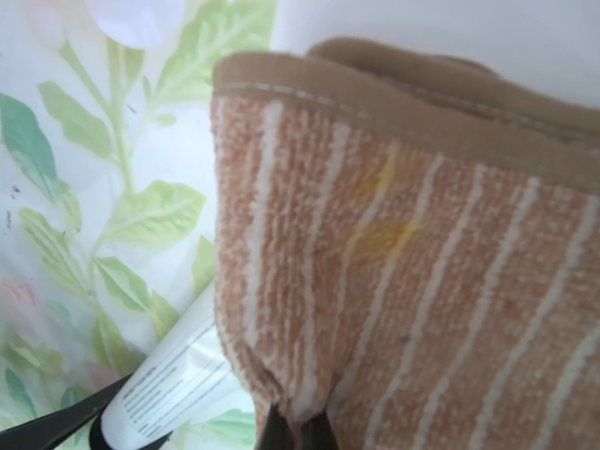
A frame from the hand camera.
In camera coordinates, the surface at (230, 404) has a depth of 16.3 centimetres.
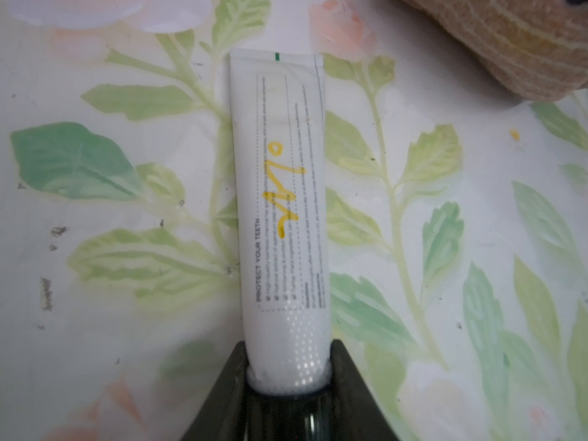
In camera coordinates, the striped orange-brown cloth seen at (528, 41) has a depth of 12.1 centimetres.
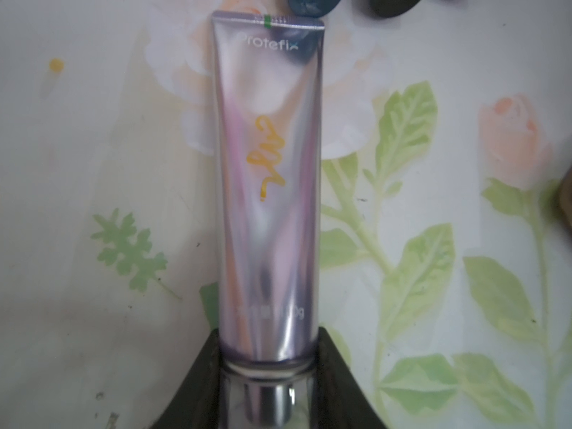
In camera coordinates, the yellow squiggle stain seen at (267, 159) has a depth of 8.9 centimetres.
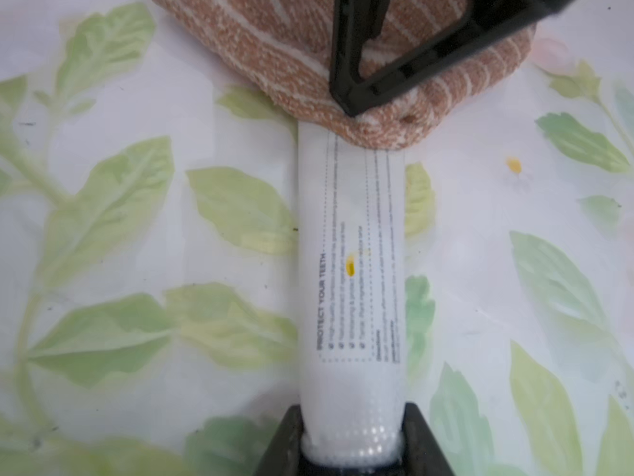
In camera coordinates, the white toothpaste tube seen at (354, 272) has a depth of 10.7 centimetres.
